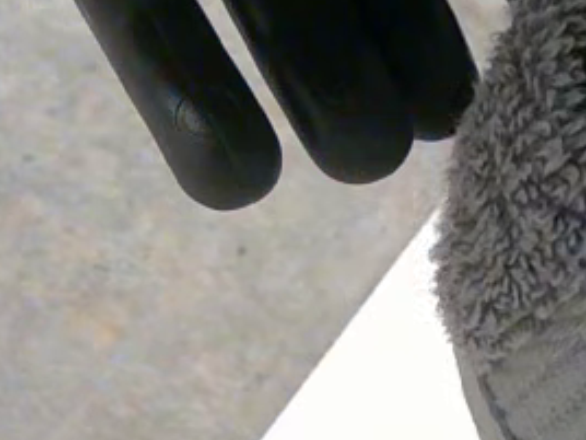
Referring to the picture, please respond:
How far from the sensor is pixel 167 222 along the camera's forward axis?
0.64 m

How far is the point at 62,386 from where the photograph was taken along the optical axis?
24.99 inches

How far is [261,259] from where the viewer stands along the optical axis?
0.65 metres

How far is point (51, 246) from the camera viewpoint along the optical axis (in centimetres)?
62.3

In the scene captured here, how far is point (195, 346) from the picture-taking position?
25.55 inches

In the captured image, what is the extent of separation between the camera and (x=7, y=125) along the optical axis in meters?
0.61

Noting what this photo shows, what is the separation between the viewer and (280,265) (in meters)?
0.65

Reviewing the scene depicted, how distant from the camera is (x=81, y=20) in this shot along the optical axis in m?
0.61
